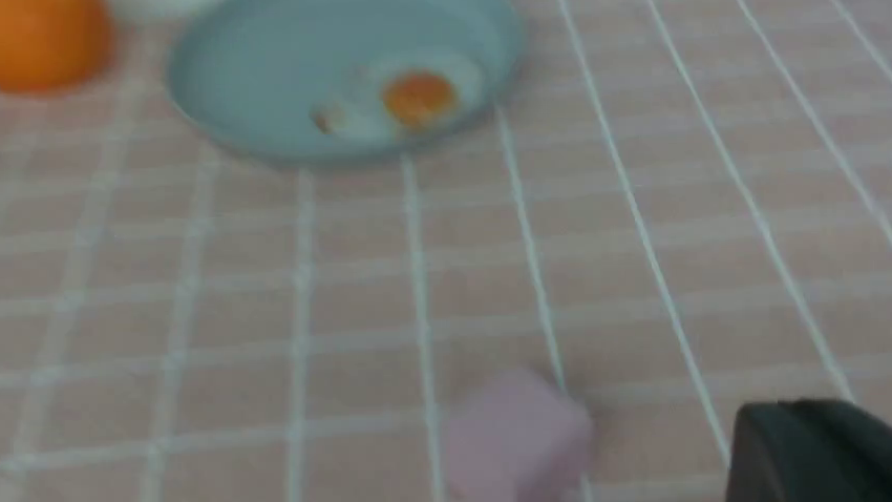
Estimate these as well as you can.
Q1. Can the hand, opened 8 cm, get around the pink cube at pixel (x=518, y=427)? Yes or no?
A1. yes

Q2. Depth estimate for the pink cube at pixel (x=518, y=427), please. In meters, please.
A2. 0.287 m.

